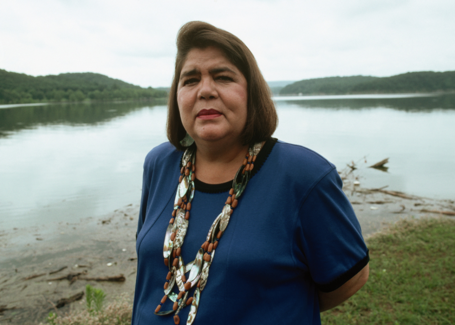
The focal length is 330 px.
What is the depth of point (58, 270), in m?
5.44
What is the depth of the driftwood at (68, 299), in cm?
453.9
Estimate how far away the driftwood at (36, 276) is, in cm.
527.7
